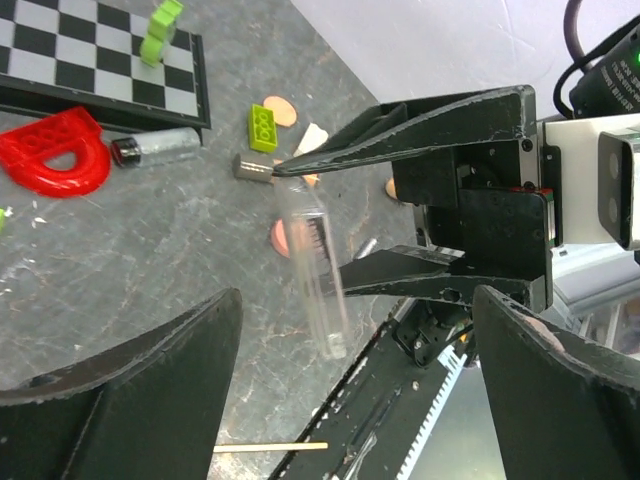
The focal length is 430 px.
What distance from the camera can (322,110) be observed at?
71.9cm

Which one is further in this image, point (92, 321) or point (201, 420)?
point (92, 321)

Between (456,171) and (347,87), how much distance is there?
610 mm

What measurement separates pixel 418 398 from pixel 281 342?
0.655 ft

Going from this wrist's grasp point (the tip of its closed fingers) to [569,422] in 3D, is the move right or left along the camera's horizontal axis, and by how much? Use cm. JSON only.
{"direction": "right", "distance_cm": 3.3}

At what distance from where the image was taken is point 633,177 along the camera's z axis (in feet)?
0.461

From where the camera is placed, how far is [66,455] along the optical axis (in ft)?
0.204

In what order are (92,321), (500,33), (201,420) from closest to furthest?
(201,420), (92,321), (500,33)

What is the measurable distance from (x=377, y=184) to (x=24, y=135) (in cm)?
45.9

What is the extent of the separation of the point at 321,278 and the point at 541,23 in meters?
0.667

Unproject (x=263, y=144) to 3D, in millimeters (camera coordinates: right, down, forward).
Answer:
(-74, -128, 592)

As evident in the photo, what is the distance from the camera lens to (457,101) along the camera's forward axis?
0.198 meters

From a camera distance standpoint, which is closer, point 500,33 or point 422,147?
point 422,147

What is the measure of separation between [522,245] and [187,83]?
1.558 ft

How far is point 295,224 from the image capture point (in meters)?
0.162

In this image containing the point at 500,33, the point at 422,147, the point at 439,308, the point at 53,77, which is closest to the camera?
the point at 422,147

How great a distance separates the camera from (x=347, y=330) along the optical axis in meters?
0.172

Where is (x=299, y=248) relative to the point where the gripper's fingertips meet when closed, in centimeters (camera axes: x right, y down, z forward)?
(-2.0, -1.6, 1.4)

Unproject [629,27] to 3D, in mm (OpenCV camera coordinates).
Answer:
(164, -113, 213)

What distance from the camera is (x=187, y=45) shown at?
577mm

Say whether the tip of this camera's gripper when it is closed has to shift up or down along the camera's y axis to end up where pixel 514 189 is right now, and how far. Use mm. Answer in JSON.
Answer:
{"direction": "up", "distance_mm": 44}

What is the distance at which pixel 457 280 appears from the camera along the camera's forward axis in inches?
8.43

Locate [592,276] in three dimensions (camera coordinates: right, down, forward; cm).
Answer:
(51.8, 7.0, 77.3)

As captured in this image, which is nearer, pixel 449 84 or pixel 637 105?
pixel 637 105

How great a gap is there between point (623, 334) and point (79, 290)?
82.9cm

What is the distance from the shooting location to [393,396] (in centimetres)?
53.3

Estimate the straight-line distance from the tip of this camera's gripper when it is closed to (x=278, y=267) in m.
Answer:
0.396
